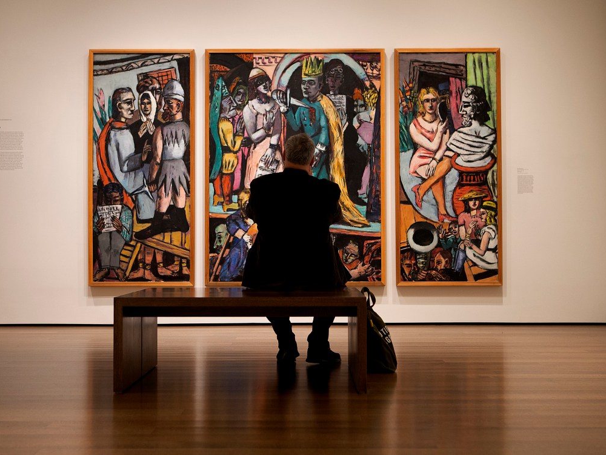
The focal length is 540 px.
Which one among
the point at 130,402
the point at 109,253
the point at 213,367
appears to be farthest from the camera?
the point at 109,253

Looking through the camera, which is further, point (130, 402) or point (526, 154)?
point (526, 154)

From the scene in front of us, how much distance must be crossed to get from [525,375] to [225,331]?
3157mm

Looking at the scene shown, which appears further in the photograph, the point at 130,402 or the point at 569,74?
the point at 569,74

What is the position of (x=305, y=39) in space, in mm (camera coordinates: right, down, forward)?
(31, -2221, 6345)

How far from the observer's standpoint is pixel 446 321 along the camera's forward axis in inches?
247

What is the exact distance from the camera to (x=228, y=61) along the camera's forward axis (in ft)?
20.6

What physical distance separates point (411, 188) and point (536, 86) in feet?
6.33

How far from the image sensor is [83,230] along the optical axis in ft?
20.6

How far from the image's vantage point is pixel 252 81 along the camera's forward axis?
246 inches

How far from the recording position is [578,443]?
7.64 feet

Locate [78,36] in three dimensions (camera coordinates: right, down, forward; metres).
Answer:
(-2.67, -2.28, 6.33)

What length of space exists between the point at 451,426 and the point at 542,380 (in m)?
1.27

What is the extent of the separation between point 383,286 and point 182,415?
391 cm

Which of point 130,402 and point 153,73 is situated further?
point 153,73

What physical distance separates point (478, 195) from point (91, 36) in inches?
195

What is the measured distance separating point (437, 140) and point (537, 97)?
1296 millimetres

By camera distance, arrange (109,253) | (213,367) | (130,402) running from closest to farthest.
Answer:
(130,402) → (213,367) → (109,253)

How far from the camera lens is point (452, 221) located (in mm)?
6261

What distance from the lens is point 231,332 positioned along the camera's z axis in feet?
18.5

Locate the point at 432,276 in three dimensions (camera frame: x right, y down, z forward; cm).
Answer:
(151, 57, 625)

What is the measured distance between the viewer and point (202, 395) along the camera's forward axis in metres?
3.08

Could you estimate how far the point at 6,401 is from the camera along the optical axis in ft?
9.74
